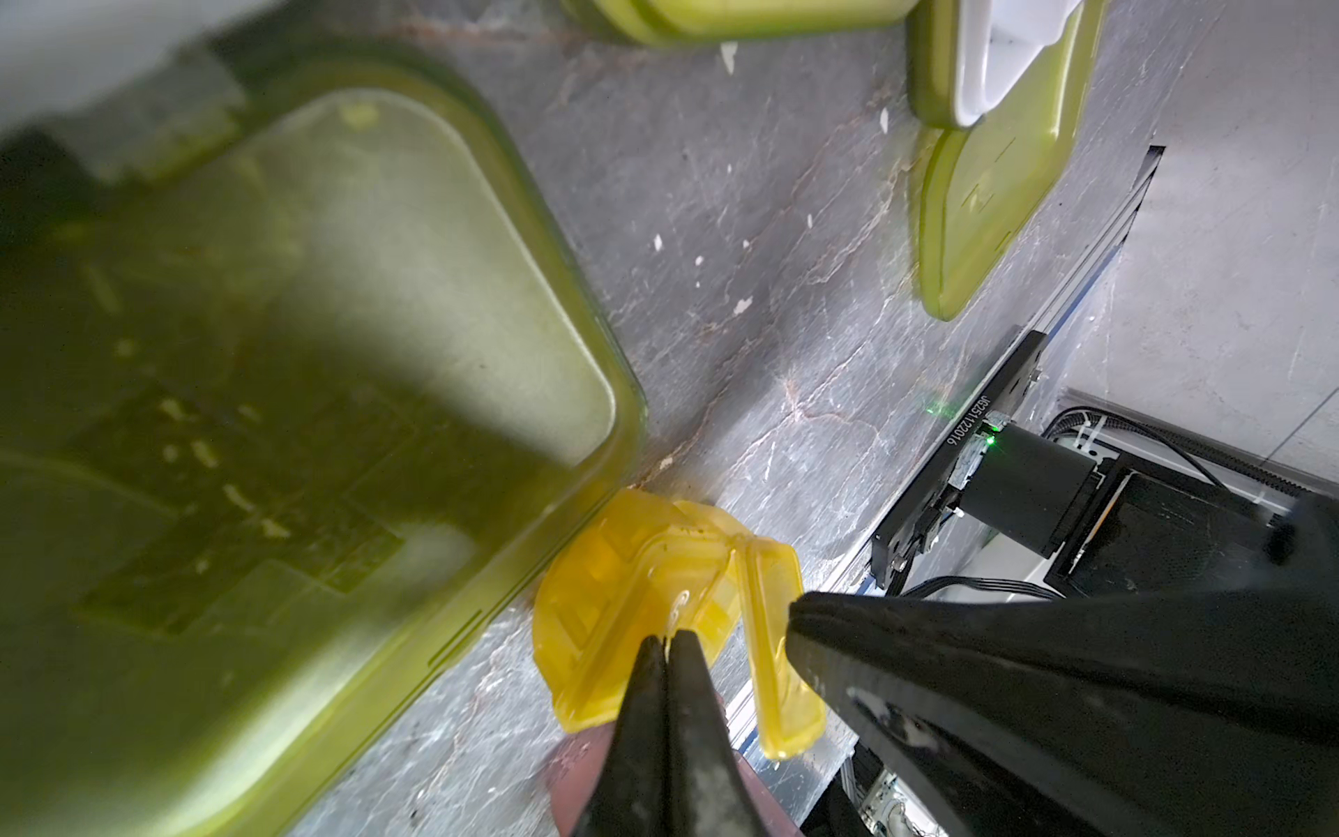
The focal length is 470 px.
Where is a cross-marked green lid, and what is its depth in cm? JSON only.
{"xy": [323, 413], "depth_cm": 6.0}
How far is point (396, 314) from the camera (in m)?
0.061
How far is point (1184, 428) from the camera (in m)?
0.500
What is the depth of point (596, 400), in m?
0.090
